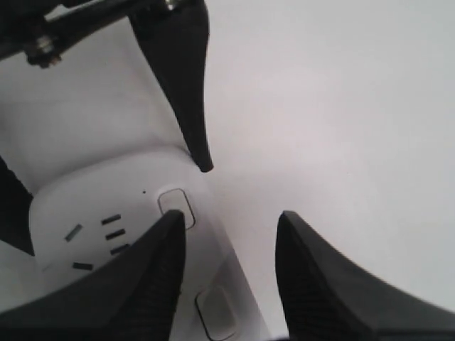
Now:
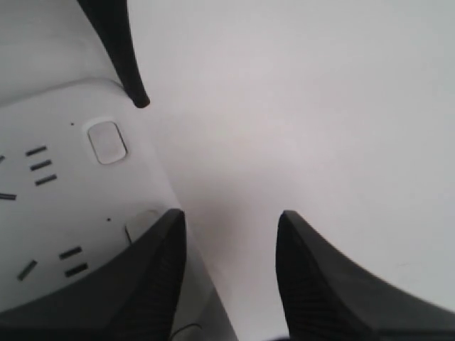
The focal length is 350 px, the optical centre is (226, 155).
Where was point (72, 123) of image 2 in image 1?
[144, 191]
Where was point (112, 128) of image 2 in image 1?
[180, 195]
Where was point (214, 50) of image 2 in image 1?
[269, 107]
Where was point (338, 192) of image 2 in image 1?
[401, 256]
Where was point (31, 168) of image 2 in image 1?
[107, 237]
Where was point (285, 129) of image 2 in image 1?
[343, 188]
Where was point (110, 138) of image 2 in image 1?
[179, 205]
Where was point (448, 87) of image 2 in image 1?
out of view
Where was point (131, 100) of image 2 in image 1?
[197, 165]
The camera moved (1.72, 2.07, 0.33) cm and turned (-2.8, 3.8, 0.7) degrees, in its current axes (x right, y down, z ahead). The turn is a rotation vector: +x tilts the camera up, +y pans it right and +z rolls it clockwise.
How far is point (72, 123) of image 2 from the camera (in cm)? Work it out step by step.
In image 1: (144, 191)
Lens distortion: small
Corrected for the turn = (144, 191) rotated by (2.8, -3.8, -0.7) degrees = (120, 175)
Shift in y = 175 - 123 = 52 px
Pixels from centre = 175 - 155 = 20 px
Depth = (focal length · move down - pixels from centre · move ahead) / shift = (350 · 2.07 - 20 · 0.33) / 52 = (724.5 - 6.6) / 52 = 717.9 / 52 = 13.8 cm
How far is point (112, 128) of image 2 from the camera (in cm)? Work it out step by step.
In image 1: (180, 195)
Lens distortion: small
Corrected for the turn = (180, 195) rotated by (2.8, -3.8, -0.7) degrees = (157, 179)
Shift in y = 179 - 128 = 51 px
Pixels from centre = 179 - 155 = 24 px
Depth = (focal length · move down - pixels from centre · move ahead) / shift = (350 · 2.07 - 24 · 0.33) / 51 = (724.5 - 7.92) / 51 = 716.58 / 51 = 14.1 cm
